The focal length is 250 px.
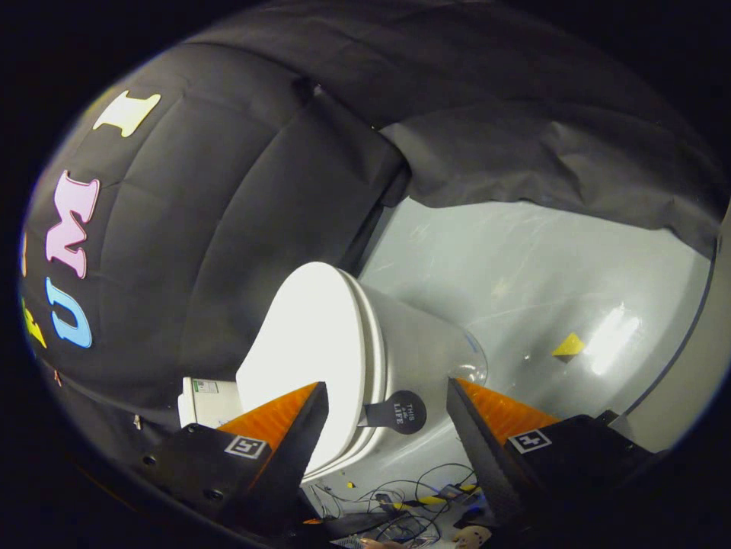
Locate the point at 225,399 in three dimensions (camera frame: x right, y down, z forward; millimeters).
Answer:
(-330, 320, 437)

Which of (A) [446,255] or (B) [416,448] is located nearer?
(B) [416,448]

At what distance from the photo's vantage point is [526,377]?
40.0 centimetres

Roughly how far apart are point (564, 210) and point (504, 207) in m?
0.178

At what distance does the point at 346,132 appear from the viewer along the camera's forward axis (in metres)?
0.667

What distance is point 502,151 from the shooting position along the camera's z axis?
1.735 feet

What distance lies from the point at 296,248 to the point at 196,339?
537 mm

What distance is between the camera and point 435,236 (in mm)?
740

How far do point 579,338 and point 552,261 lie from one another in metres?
0.213

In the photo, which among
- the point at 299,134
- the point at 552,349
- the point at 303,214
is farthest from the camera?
the point at 303,214

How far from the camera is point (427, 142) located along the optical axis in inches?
26.32

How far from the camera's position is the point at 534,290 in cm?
46.8

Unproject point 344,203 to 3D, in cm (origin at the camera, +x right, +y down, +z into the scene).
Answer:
(-7.3, -27.2, 80.1)

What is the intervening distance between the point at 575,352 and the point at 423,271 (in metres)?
0.484

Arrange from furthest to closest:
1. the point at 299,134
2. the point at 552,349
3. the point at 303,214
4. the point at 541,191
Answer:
the point at 303,214, the point at 299,134, the point at 541,191, the point at 552,349

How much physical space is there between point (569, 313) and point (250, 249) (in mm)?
858

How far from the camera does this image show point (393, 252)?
84.2 centimetres

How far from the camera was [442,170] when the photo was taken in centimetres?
72.5

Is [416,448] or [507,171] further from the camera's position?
[507,171]

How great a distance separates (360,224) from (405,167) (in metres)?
0.317

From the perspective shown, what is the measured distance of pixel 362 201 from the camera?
83.3cm

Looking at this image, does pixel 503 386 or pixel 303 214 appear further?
pixel 303 214

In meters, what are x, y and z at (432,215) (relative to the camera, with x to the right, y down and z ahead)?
(0.218, -0.225, 0.781)
